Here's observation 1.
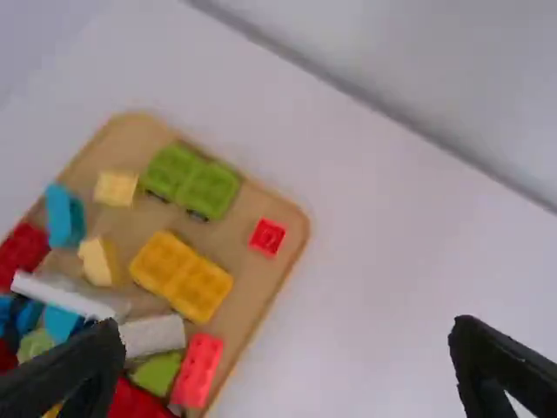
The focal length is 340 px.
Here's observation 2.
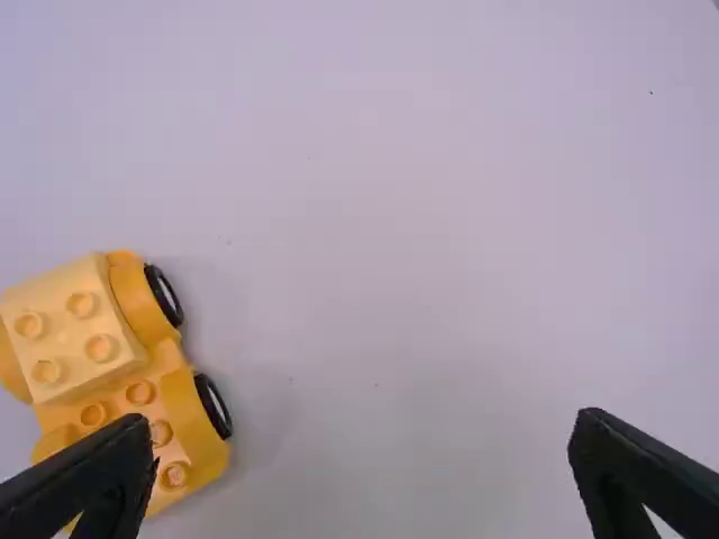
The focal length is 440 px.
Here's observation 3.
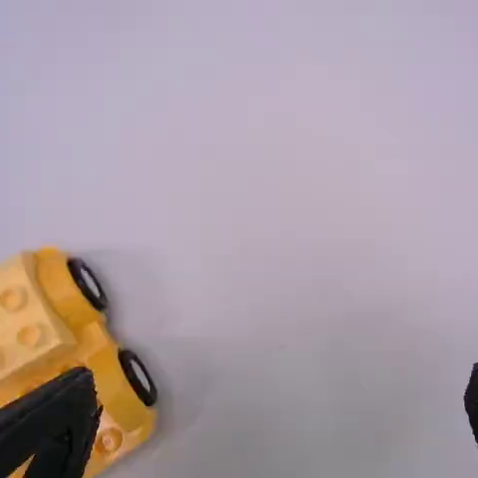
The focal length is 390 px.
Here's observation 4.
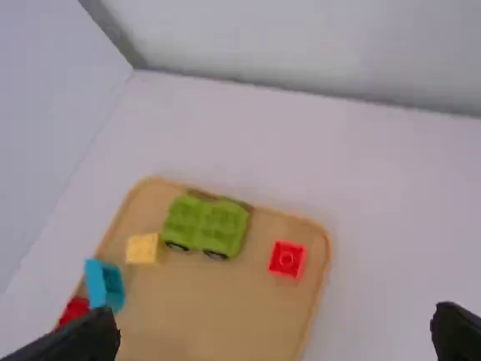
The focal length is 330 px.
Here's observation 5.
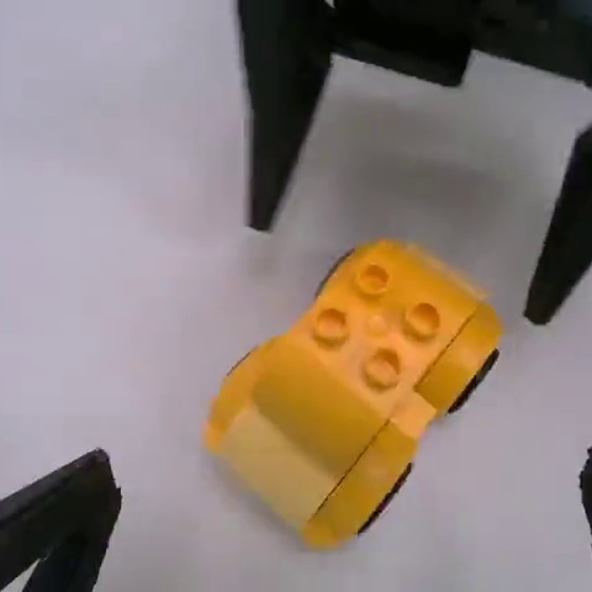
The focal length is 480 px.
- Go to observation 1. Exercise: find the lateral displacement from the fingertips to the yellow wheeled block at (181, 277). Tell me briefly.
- About 10.6 centimeters left.
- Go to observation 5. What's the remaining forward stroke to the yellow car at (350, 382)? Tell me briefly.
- Estimated 2.6 centimeters.
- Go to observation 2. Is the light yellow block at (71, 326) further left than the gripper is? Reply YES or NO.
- YES.
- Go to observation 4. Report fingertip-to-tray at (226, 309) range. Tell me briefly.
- 26.2 centimeters.
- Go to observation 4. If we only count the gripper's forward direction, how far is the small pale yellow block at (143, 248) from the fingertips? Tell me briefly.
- 24.0 centimeters along the approach axis.
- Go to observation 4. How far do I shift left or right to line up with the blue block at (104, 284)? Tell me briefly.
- 18.6 centimeters left, more or less.
